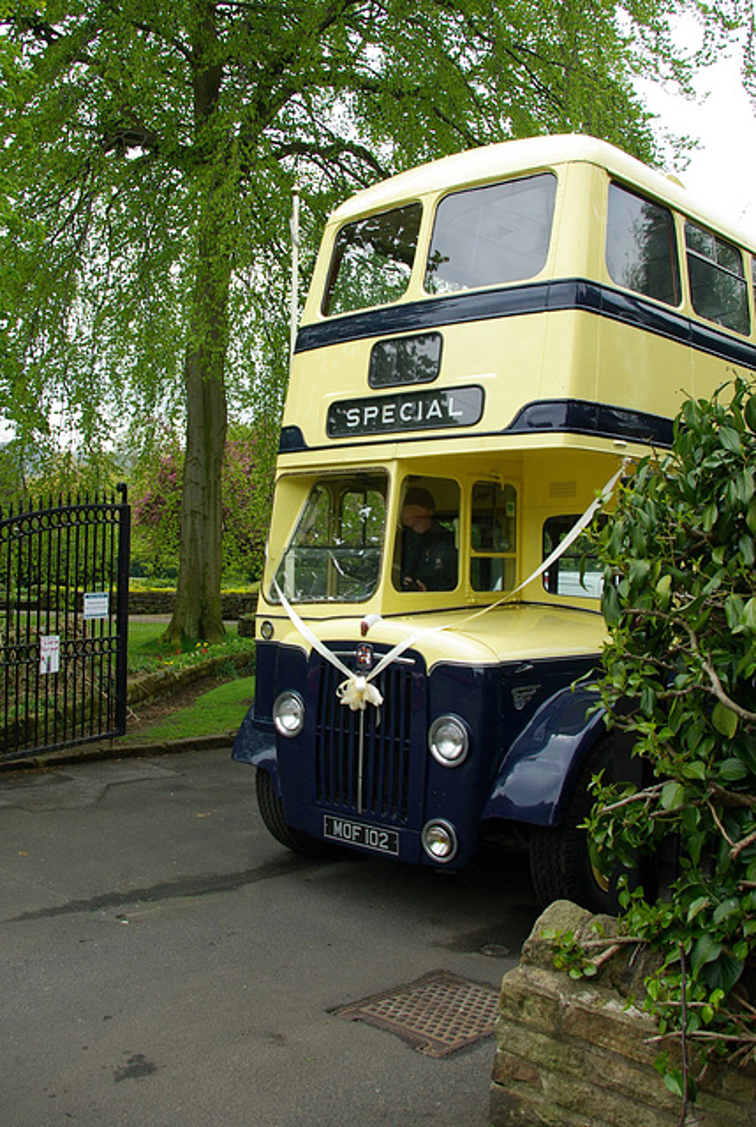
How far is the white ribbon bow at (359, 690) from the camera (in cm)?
574.2
